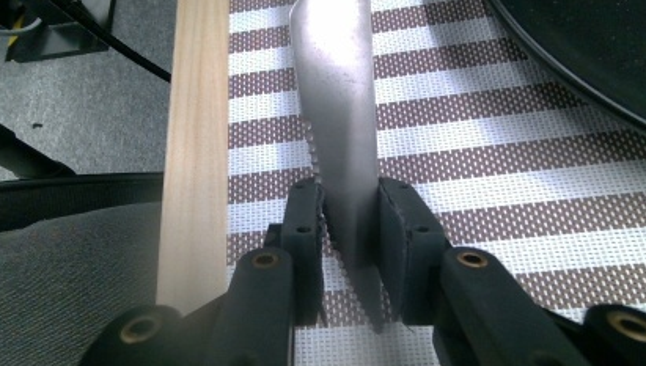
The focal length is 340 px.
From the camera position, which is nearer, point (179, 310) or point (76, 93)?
point (179, 310)

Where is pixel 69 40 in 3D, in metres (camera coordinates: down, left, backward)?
(-0.439, 0.775, -1.032)

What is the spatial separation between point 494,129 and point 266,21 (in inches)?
4.21

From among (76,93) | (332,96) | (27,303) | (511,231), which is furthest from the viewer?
(76,93)

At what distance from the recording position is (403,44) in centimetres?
14.2

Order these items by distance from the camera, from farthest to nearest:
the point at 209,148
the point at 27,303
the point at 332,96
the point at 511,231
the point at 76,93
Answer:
the point at 76,93, the point at 27,303, the point at 209,148, the point at 511,231, the point at 332,96

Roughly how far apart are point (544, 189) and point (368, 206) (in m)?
0.070

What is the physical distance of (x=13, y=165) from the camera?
36.1cm

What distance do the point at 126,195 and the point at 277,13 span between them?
0.231m

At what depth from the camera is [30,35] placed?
105.5 centimetres

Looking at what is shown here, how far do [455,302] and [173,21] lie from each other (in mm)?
1201

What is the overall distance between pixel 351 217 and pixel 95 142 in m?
1.068

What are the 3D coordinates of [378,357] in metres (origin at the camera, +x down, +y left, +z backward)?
(0.055, -0.017, -0.107)

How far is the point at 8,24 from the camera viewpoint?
1079mm

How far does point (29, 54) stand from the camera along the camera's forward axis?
3.397 ft

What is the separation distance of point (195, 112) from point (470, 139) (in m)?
0.110

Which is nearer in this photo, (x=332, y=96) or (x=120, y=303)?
(x=332, y=96)

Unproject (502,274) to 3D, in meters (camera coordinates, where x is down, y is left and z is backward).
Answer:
(0.017, -0.033, -0.062)

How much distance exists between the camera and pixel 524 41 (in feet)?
0.344

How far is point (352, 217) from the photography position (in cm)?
9.1

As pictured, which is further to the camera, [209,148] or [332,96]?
[209,148]

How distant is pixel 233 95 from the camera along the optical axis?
143mm

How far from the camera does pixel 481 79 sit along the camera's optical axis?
13.3cm
